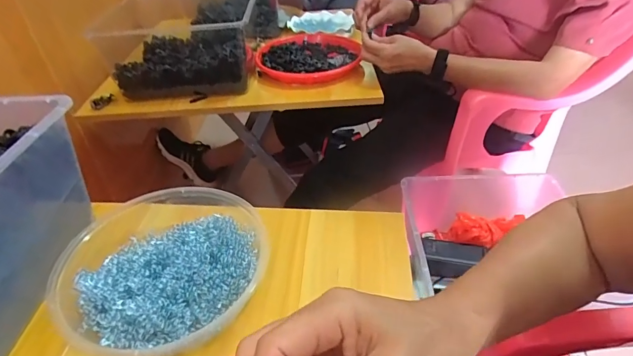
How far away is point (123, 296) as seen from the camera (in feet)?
1.06

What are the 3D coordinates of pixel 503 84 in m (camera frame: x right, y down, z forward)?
(0.336, -0.168, 0.697)

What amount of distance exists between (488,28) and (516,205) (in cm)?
37.5

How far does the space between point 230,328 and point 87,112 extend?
0.62 meters

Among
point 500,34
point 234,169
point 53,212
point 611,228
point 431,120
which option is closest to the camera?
point 611,228

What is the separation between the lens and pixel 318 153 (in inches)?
50.24

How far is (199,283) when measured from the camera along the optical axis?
0.34 meters

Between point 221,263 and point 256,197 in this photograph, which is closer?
point 221,263

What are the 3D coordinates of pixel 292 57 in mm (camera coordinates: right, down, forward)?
(-51, -256, 824)

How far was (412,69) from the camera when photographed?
0.74 metres

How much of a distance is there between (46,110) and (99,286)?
19.6 centimetres

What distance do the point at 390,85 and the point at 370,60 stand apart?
2.84 inches

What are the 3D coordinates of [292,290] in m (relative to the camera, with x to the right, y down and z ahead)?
(-0.026, 0.122, 0.419)

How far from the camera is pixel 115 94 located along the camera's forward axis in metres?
0.78

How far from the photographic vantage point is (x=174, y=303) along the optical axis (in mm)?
330

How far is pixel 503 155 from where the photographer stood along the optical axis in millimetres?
869

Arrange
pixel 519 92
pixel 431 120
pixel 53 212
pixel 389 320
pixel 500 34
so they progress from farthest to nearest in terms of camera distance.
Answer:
pixel 431 120 → pixel 500 34 → pixel 519 92 → pixel 53 212 → pixel 389 320

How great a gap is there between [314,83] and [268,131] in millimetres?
393

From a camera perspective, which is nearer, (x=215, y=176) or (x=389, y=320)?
(x=389, y=320)

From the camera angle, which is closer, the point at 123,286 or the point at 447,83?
the point at 123,286

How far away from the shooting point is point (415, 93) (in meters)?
0.81

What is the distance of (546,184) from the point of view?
0.77 meters

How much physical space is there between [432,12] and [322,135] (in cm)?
47.3
